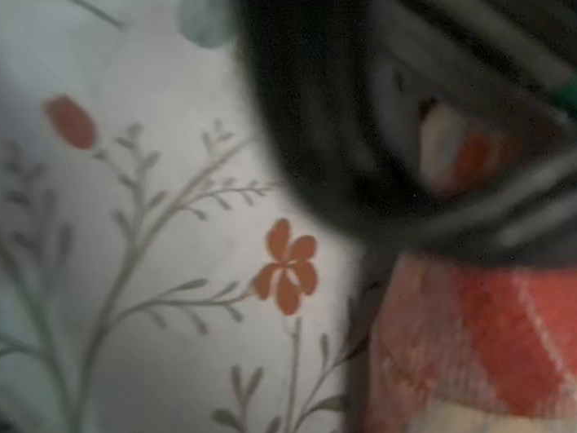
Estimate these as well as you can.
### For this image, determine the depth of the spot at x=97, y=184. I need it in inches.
4.2

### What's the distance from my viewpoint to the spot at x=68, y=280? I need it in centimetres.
10.5

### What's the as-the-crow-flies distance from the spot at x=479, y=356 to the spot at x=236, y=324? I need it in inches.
2.0

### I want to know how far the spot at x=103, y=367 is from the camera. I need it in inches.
4.3

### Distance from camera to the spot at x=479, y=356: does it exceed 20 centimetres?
no

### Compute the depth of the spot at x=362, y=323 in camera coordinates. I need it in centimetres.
14.4

